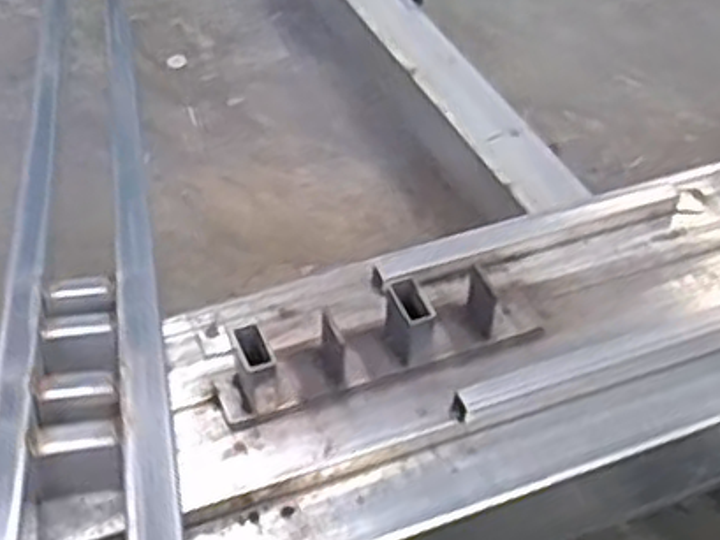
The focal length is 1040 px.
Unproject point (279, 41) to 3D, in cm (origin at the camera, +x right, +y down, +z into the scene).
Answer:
(-11.7, -33.0, 147.7)

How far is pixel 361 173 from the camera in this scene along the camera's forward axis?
130.5 cm

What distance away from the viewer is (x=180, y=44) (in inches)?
57.27

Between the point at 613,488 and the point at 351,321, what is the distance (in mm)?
301

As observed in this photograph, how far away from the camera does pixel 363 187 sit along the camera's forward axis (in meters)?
1.295

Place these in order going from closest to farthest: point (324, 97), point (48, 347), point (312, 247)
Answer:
point (48, 347) < point (312, 247) < point (324, 97)

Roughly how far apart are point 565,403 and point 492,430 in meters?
0.064

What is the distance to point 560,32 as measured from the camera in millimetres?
1514

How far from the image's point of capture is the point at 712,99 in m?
1.384

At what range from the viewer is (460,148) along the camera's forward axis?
113.5cm

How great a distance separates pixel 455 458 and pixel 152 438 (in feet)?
0.799

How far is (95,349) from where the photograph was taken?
67.4cm

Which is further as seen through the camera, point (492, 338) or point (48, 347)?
point (492, 338)

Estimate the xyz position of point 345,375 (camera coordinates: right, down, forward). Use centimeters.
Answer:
(-1.0, 7.3, 72.8)

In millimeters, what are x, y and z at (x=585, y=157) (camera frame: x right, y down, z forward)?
(287, -145, 1338)

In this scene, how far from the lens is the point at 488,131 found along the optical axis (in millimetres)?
1129

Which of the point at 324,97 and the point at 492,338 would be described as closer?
the point at 492,338

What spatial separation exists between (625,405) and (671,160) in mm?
708

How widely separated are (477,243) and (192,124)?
624mm

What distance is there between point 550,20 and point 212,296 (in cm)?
70.0

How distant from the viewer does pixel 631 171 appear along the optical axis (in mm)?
1306

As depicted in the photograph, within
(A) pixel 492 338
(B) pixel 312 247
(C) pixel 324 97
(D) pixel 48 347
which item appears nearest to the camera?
(D) pixel 48 347
